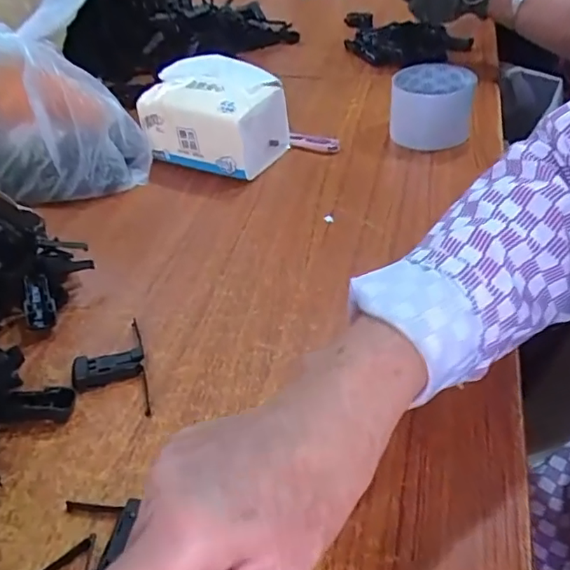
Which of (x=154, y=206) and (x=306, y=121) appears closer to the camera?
(x=154, y=206)

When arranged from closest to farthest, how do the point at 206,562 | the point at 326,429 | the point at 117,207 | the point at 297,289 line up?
the point at 206,562 < the point at 326,429 < the point at 297,289 < the point at 117,207

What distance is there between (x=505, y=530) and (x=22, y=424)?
290 millimetres

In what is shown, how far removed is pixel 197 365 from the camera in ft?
1.228

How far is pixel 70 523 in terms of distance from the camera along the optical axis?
29.7 centimetres

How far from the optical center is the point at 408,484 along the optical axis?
0.987 ft

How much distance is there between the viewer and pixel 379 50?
74.9cm

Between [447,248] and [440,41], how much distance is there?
611 millimetres

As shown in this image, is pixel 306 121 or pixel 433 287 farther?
pixel 306 121

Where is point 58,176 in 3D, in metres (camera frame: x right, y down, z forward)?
(-0.223, -0.106, 0.535)

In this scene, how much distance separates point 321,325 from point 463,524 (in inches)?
6.29

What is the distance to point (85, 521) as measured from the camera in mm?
298

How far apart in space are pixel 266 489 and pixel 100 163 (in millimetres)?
422

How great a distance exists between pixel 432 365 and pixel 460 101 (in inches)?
15.44

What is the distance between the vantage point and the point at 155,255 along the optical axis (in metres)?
0.474

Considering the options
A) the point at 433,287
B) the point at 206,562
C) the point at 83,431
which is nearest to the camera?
the point at 206,562

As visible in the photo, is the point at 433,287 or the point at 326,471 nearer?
the point at 326,471

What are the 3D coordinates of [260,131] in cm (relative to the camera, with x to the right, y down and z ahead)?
(-2.5, -15.3, 54.2)

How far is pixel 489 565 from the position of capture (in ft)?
0.872

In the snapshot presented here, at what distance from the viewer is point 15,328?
1.363ft

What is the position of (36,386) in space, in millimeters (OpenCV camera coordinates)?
(-170, 69, 371)

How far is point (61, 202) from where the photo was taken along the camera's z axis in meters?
0.544

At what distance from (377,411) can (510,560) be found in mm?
117
